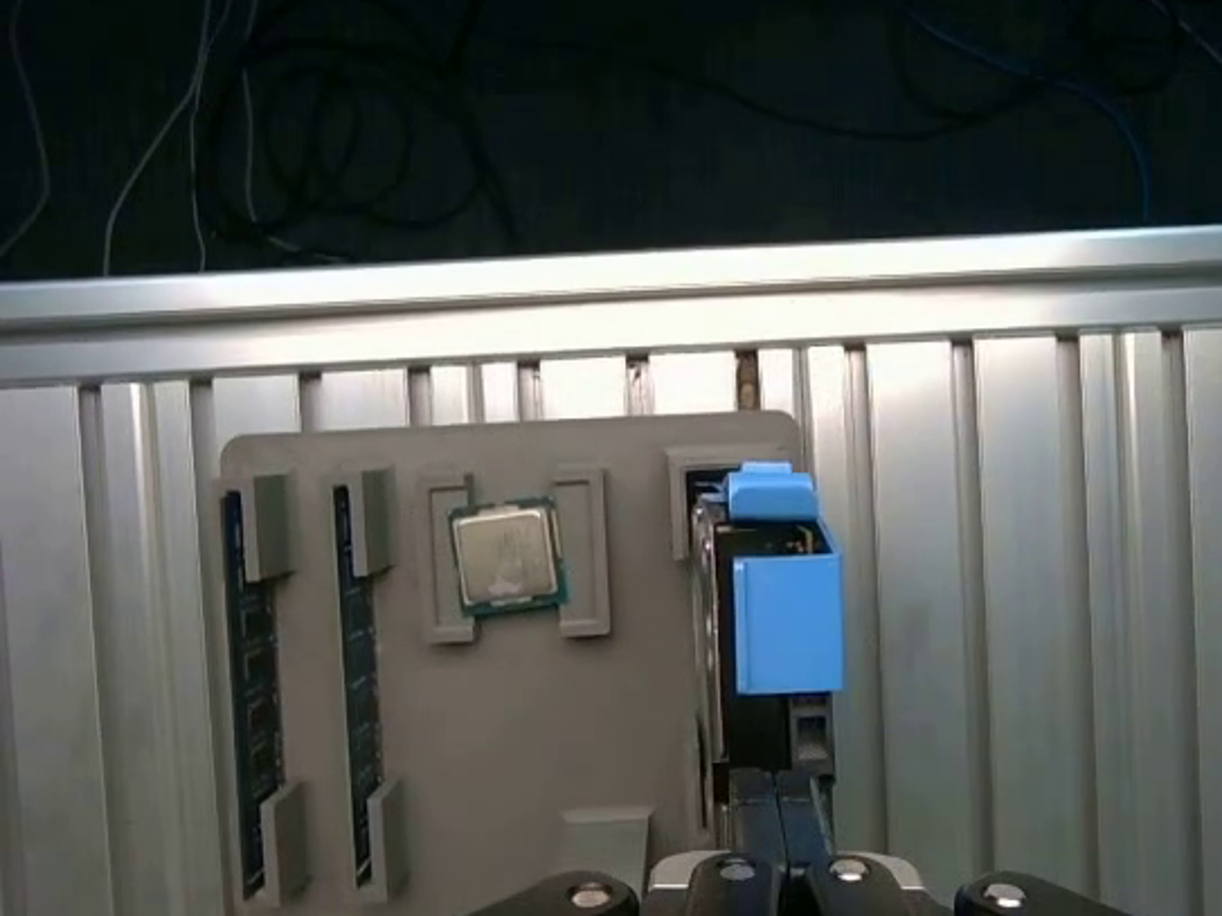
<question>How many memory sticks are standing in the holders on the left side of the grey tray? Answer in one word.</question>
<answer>Two</answer>
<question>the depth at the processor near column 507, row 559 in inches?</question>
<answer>12.0 inches</answer>
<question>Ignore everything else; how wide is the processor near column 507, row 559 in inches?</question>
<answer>1.5 inches</answer>
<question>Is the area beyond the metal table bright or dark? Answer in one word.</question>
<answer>Dark</answer>
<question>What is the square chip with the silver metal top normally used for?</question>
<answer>Running a computer's calculations</answer>
